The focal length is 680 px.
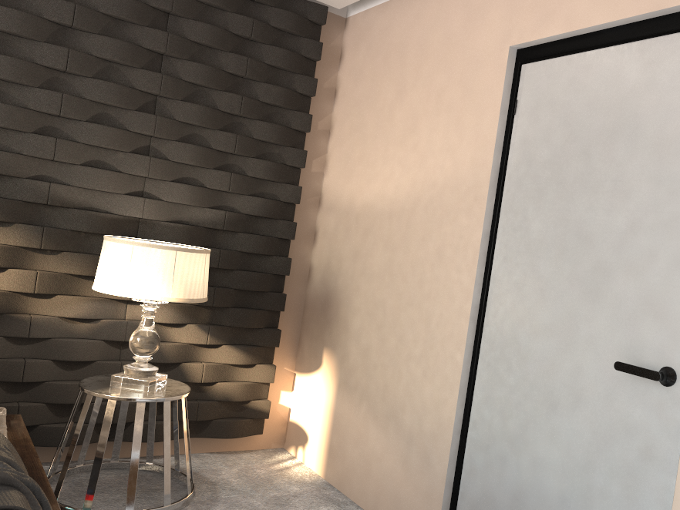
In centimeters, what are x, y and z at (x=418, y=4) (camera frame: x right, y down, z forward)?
(38, -122, 328)

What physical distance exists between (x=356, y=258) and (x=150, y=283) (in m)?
1.06

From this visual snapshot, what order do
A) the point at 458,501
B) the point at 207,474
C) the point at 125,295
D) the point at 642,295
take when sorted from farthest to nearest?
the point at 207,474 > the point at 125,295 > the point at 458,501 > the point at 642,295

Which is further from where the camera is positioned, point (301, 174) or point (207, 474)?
point (301, 174)

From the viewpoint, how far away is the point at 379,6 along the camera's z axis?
11.8ft

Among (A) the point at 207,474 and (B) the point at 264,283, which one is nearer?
(A) the point at 207,474

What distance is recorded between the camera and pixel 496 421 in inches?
99.8

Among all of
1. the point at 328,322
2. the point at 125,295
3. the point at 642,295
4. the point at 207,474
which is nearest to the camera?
the point at 642,295

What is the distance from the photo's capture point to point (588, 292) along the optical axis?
2.21 meters

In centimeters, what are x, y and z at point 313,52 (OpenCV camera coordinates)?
(-14, -111, 377)

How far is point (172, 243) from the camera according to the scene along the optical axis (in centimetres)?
329

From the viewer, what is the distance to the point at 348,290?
11.6 feet

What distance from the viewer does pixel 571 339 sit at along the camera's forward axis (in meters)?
2.26

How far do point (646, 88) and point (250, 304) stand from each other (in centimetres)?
235

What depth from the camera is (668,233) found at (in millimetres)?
1965

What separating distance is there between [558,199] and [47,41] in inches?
91.3

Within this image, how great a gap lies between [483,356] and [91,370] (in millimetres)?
1883

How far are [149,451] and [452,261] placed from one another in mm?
1745

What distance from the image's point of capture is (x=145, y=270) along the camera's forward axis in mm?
2862

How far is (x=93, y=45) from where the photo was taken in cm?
327

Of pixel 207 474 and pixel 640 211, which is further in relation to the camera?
pixel 207 474

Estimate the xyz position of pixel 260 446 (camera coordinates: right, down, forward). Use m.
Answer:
(-0.44, 1.08, 3.91)

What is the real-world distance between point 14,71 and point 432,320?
6.78 ft
